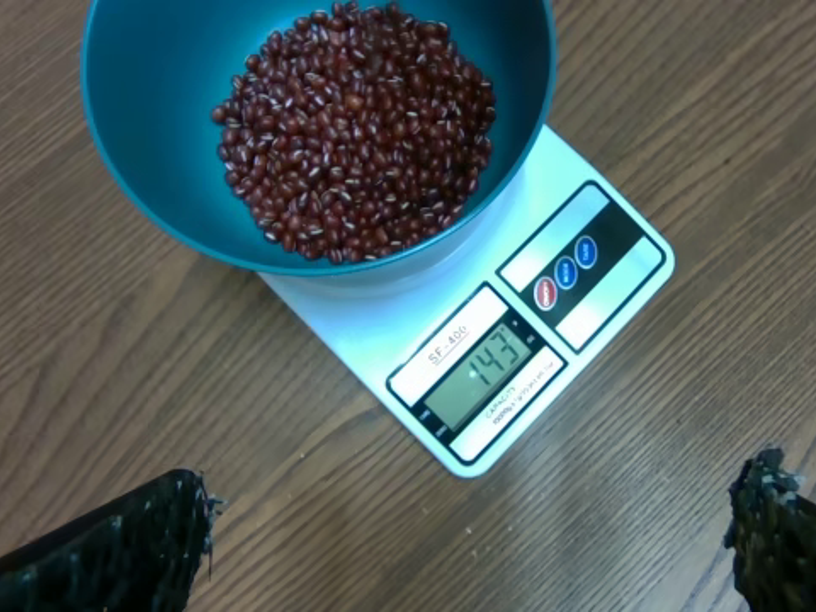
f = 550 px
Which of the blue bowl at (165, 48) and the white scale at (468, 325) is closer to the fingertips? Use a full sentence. Comparing the white scale at (468, 325) with the blue bowl at (165, 48), the fingertips are nearer to the white scale.
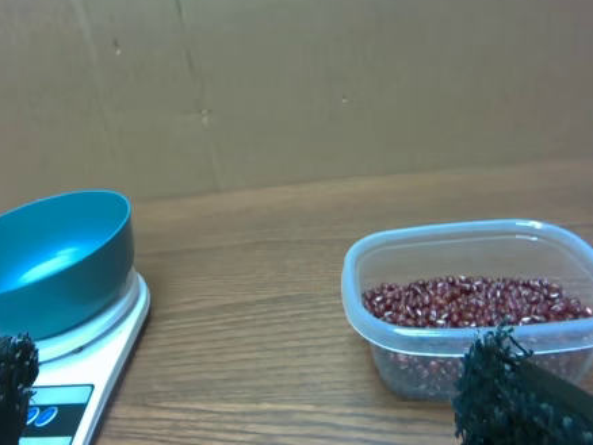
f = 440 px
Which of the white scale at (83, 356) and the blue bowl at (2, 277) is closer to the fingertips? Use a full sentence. Comparing the blue bowl at (2, 277) with the white scale at (83, 356), the fingertips are nearer to the white scale.
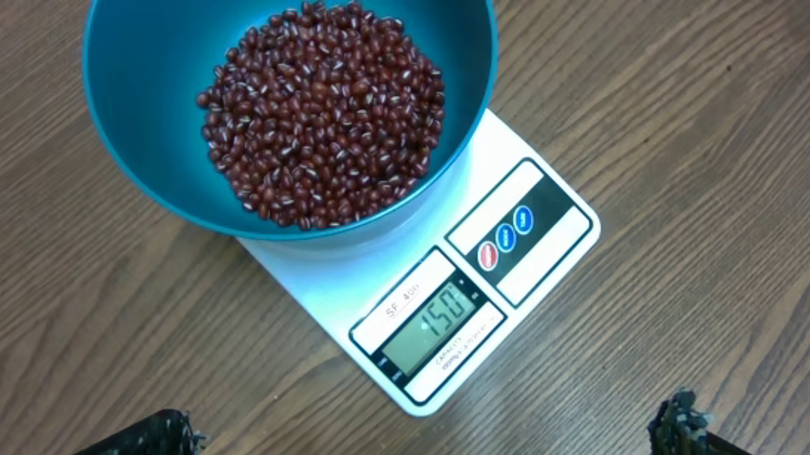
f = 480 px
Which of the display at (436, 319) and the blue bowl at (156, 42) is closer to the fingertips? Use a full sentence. Comparing the blue bowl at (156, 42) with the display at (436, 319), the fingertips are nearer to the display.
